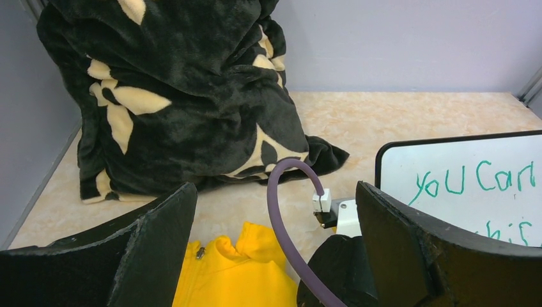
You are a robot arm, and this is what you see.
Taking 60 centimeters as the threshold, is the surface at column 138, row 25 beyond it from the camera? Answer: No
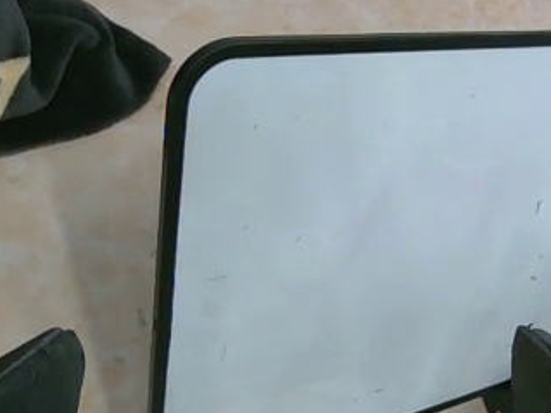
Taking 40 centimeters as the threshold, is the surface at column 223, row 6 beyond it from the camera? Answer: Yes
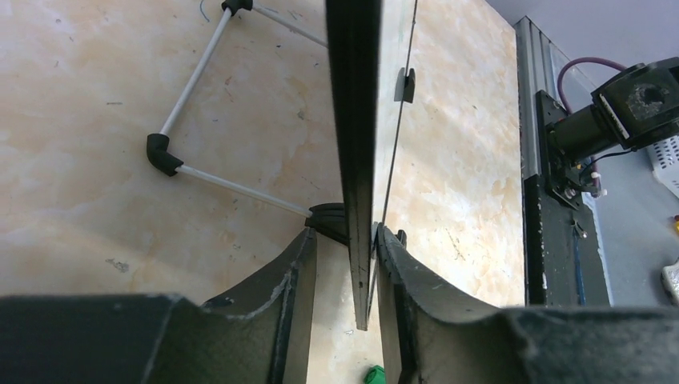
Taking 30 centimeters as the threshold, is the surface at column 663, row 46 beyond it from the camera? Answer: Yes
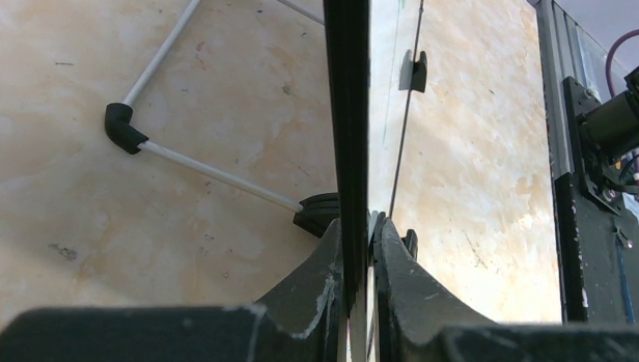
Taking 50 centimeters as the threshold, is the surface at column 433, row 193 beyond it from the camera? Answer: No
